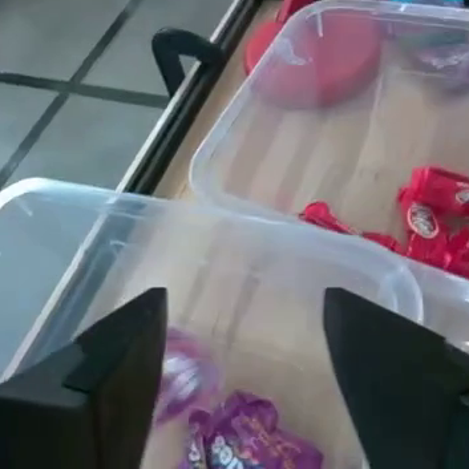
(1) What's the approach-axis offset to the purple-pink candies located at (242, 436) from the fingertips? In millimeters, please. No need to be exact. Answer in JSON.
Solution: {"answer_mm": 140}
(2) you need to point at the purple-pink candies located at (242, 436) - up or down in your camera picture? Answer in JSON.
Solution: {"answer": "down"}
